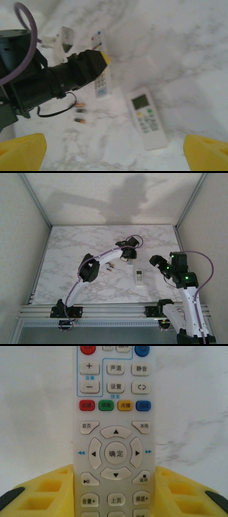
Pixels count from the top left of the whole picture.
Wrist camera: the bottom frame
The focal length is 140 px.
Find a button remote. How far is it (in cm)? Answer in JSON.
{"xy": [114, 435], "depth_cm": 7.7}
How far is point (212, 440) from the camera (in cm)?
14.9
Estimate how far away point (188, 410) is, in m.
0.14
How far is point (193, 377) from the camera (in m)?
0.13
